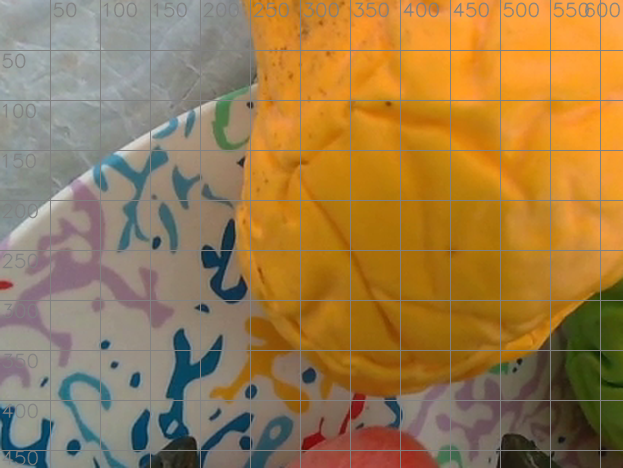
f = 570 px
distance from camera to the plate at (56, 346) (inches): 4
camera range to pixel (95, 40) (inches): 4
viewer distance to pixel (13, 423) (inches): 3
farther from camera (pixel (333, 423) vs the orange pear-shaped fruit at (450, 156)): pixel (333, 423)
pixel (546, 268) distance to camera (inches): 2
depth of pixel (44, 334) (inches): 4
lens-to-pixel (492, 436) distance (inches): 5
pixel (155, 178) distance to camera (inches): 4
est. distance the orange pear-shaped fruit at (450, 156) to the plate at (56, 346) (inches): 3
